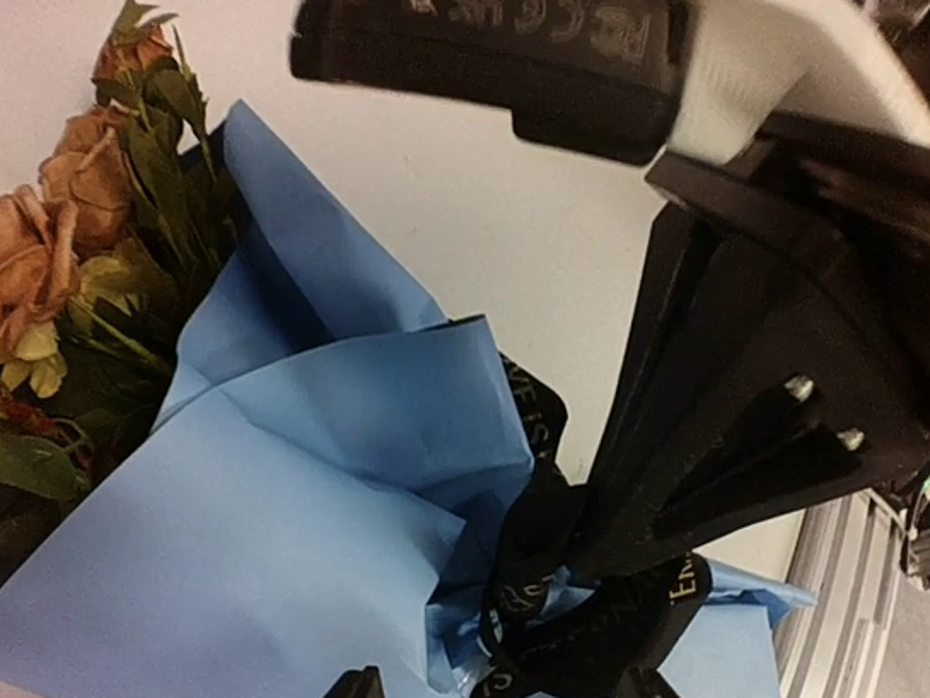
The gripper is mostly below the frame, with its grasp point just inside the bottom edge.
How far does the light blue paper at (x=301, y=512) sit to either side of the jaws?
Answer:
Left 5.3 centimetres.
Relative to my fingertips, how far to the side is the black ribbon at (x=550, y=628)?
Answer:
Right 1.2 centimetres.
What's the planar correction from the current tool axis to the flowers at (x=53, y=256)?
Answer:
Left 16.0 centimetres / up 6.5 centimetres.
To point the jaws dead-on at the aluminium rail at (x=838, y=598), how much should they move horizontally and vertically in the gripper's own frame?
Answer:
Right 20.4 centimetres / down 15.6 centimetres.
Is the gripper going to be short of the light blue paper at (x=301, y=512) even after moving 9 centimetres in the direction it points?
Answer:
No.
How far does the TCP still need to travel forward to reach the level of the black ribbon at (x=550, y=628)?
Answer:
5.9 centimetres.
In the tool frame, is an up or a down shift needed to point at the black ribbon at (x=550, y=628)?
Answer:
Down.
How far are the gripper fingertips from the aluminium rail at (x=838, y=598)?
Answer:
30.4 centimetres.
